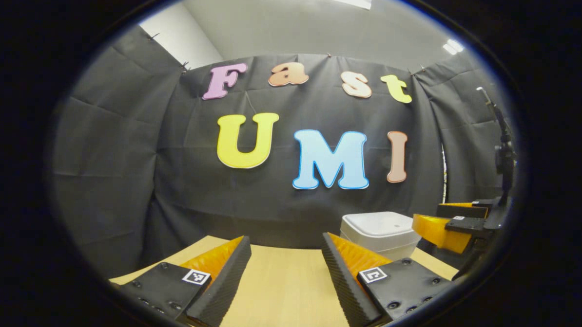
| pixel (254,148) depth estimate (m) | 0.81 |
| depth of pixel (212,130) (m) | 0.83 |
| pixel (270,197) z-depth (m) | 0.77 |
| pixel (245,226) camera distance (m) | 0.75 |
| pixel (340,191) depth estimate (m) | 0.75 |
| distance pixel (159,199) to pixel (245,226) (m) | 0.65 |
